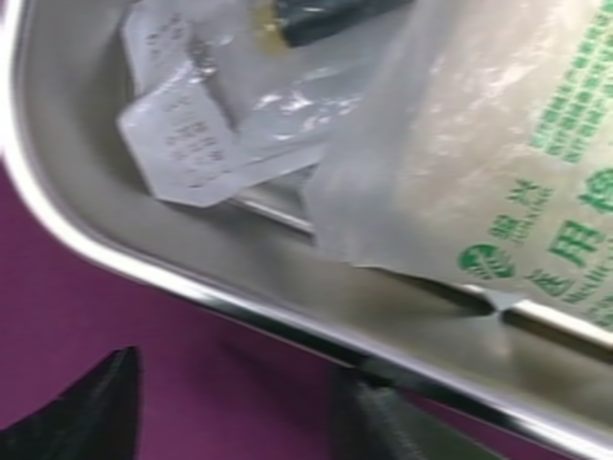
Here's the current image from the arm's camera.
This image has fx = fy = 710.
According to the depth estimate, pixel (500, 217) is 12.2 cm from the camera.
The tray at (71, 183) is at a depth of 13.6 cm.
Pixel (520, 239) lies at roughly 12.1 cm from the camera.
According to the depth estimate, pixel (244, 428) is 18.5 cm from the camera.
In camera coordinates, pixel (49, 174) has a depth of 13.2 cm.
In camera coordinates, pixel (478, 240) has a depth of 12.4 cm.
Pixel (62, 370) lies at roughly 19.2 cm from the camera.
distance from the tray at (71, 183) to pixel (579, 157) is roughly 9.0 cm
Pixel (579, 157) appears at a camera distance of 11.5 cm.
